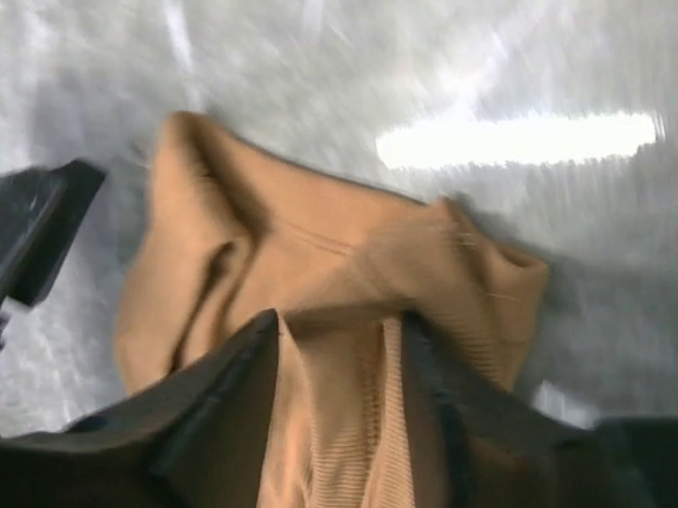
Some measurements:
Operator: What distance separates pixel (x=394, y=85) from pixel (x=350, y=207)?
a) 143 mm
b) 37 mm
c) 280 mm
d) 73 mm
Robot: b
Operator: Of the two, pixel (x=350, y=207) and pixel (x=583, y=20), which is closest to the camera?
a) pixel (x=350, y=207)
b) pixel (x=583, y=20)
Robot: b
Operator: Depth check: is pixel (x=20, y=287) in front of pixel (x=253, y=155) from the camera's point of view?
a) Yes
b) No
Robot: b
Operator: What is the distance between pixel (x=253, y=155) and pixel (x=470, y=276), measured point to point?
a) 324 mm
b) 90 mm
c) 170 mm
Robot: b
Operator: please estimate depth for pixel (x=331, y=162)
a) 257 mm
b) 169 mm
Robot: b
Operator: What's the depth to pixel (x=470, y=276)?
a) 90 mm
b) 62 mm
c) 130 mm
Robot: c
Operator: Give the depth of pixel (x=394, y=85) relative to the camera.
a) 148 mm
b) 85 mm
c) 49 mm
Robot: a
Operator: how far is it pixel (x=331, y=162) to pixel (x=583, y=20)
a) 56 mm
b) 80 mm
Robot: b
